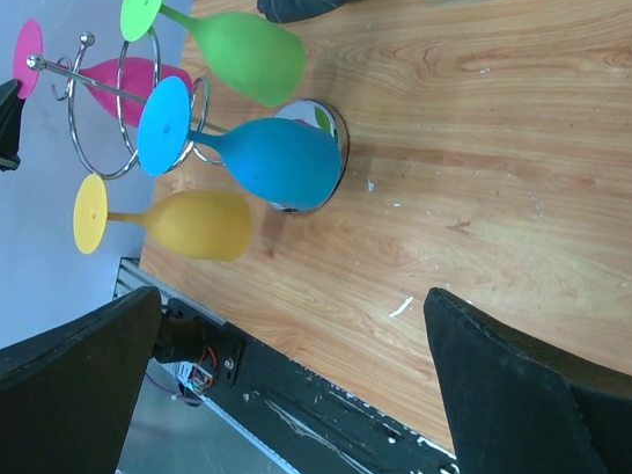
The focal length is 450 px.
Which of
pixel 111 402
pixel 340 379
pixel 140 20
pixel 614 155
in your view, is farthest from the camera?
pixel 340 379

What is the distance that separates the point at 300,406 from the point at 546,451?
0.494 metres

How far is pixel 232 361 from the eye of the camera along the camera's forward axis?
24.12 inches

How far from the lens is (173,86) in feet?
1.100

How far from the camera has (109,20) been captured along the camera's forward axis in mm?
770

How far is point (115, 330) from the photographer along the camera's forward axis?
0.116 meters

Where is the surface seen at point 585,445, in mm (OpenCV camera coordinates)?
(39, 30, 65)

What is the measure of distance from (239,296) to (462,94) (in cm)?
38.8

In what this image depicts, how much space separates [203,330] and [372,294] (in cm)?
29.1

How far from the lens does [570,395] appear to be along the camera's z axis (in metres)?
0.069

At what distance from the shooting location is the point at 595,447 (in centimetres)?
6.3

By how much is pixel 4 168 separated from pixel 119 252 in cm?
41.2

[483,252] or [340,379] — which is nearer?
[483,252]

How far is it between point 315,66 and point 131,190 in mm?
475

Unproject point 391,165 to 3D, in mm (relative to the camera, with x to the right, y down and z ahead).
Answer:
(81, -77, 487)

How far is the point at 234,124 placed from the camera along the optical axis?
0.682m

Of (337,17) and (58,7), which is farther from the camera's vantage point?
(58,7)

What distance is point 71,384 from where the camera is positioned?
0.308 feet

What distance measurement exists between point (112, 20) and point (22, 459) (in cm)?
86.5

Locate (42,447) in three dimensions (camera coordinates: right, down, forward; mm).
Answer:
(-52, 40, 84)

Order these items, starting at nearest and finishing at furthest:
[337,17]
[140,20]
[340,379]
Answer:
[140,20] < [340,379] < [337,17]

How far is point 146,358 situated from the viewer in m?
0.138

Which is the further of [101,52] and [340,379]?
[101,52]
